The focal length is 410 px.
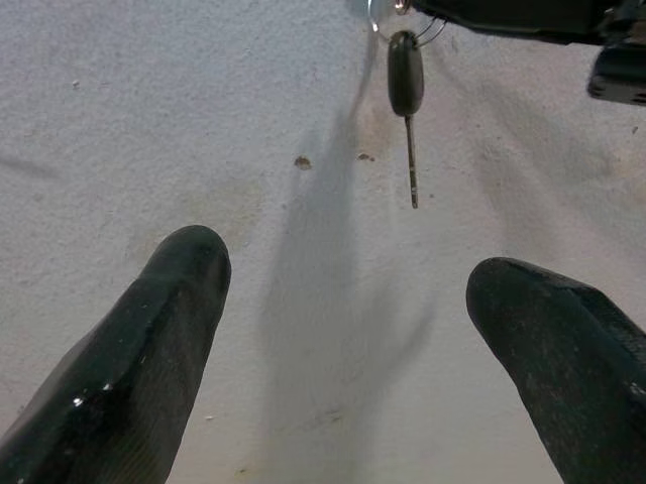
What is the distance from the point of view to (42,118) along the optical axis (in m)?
0.177

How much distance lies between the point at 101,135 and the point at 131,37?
4.5cm

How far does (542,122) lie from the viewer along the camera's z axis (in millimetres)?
234

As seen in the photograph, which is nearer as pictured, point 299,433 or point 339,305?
point 339,305

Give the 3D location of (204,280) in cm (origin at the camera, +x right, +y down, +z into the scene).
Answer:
(-2.5, 0.8, 8.4)

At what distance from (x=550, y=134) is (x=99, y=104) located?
0.787ft

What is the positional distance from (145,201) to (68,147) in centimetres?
4.0

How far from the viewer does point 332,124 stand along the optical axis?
209 millimetres

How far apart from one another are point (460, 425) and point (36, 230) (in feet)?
1.049

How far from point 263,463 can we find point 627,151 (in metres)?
0.322

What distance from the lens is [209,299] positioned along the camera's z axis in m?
0.087

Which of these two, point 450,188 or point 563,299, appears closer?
point 563,299

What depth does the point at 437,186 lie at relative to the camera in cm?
23.6

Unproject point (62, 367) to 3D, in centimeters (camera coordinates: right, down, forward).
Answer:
(-3.9, 1.9, 6.1)

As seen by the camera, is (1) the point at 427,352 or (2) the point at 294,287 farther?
(1) the point at 427,352

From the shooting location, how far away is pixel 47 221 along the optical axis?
19.3cm

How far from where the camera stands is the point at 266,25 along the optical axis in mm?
184

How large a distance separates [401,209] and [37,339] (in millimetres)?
209

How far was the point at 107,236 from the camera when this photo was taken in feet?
0.666

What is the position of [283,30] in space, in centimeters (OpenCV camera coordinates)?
(-1.9, -9.7, 18.7)

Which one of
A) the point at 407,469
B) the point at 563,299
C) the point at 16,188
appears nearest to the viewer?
the point at 563,299

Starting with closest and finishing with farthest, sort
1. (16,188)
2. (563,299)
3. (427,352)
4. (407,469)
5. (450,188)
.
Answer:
1. (563,299)
2. (16,188)
3. (450,188)
4. (427,352)
5. (407,469)

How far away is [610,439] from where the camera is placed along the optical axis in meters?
0.061
